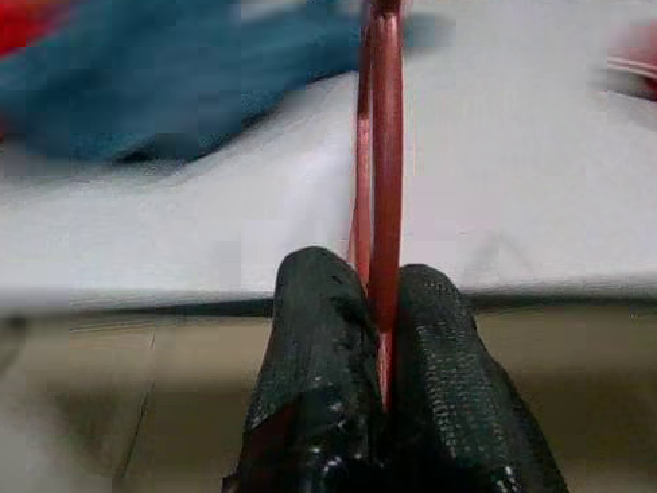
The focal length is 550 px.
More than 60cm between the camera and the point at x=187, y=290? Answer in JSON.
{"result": false}
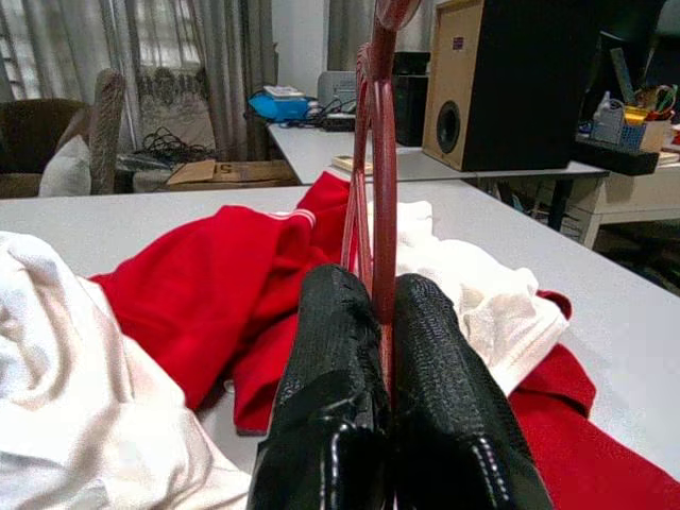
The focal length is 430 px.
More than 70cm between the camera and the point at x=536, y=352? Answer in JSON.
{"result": false}
